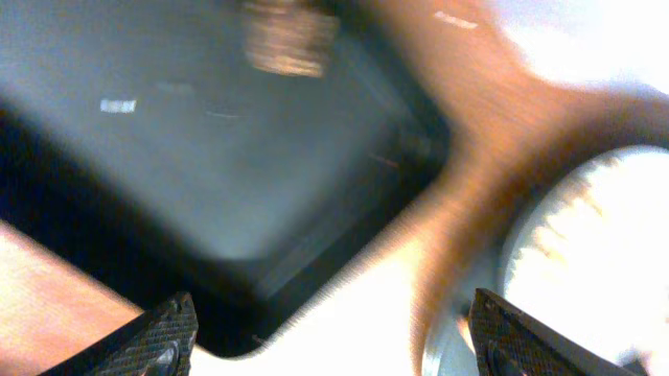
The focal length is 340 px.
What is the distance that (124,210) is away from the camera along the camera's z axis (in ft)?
0.628

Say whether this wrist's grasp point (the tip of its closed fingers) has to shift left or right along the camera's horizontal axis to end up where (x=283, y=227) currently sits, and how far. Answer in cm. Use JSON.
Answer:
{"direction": "left", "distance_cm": 3.2}

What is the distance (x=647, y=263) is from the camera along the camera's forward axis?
0.298 meters

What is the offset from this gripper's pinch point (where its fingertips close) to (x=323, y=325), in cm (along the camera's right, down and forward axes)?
(-0.8, 6.6, 15.2)

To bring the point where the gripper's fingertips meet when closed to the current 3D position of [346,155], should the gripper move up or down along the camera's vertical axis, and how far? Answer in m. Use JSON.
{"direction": "up", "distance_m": 0.055}

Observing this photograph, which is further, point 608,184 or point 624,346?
point 624,346

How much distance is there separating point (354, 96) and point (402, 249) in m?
0.112

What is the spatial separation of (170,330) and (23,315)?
18.9 cm

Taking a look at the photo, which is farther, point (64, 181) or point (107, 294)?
point (107, 294)

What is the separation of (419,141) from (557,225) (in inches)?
5.52

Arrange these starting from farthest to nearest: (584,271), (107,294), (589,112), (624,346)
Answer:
1. (624,346)
2. (584,271)
3. (589,112)
4. (107,294)

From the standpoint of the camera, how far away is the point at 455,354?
0.287 m

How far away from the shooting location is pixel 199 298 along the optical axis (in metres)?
0.217

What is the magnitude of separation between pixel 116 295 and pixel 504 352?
0.213m

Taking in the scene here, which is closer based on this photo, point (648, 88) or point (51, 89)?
point (51, 89)

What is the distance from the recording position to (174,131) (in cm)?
18.5

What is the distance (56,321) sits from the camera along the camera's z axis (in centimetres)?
20.3

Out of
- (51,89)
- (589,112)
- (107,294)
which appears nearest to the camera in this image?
(51,89)

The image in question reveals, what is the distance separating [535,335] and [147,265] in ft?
0.672

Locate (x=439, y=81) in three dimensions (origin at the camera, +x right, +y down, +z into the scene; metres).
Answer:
(0.065, -0.067, 0.211)

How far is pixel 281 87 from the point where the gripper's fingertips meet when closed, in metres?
0.135

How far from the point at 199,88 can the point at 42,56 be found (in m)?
0.071

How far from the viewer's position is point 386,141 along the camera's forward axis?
21.4cm

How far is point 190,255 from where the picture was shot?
0.683 ft

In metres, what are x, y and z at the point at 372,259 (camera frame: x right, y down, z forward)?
(0.026, 0.049, 0.239)

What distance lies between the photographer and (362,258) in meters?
0.237

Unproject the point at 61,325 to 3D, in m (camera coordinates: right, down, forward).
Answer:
(-0.167, 0.083, 0.204)
